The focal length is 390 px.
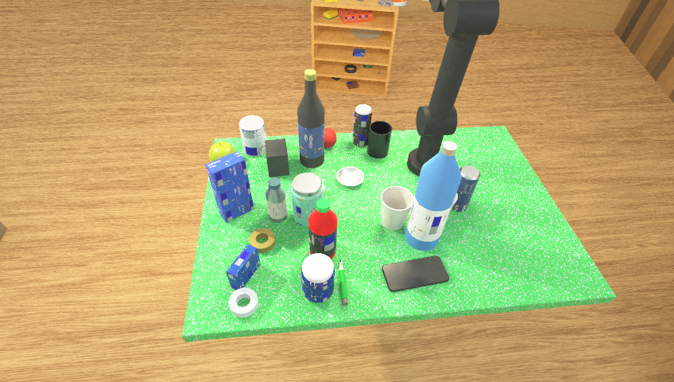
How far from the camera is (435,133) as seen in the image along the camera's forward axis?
1069 millimetres

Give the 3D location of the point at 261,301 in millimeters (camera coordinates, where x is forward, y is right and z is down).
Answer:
(886, -170, 250)

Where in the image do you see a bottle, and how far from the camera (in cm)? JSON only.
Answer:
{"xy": [276, 200], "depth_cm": 98.0}

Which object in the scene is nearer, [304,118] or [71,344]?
[304,118]

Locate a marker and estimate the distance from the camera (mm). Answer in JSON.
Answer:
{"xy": [342, 285], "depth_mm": 904}

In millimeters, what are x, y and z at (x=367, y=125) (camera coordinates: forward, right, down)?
(1202, 94, -202)

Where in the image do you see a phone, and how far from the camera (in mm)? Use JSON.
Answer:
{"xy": [415, 274], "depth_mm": 937}

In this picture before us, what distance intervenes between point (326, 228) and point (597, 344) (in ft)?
5.381

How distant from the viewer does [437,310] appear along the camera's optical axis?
883 millimetres

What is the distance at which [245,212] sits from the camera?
41.67 inches

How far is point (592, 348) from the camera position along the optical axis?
1.771 meters

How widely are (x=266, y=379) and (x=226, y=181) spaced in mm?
1072

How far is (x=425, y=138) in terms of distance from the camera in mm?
1105

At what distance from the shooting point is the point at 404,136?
1311mm

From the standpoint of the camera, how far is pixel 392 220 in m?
0.996

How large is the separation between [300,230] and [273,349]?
93.8 centimetres

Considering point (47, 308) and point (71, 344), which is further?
point (47, 308)

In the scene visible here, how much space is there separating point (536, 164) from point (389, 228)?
2010 mm

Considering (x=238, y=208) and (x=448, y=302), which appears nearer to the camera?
(x=448, y=302)

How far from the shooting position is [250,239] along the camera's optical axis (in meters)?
0.980
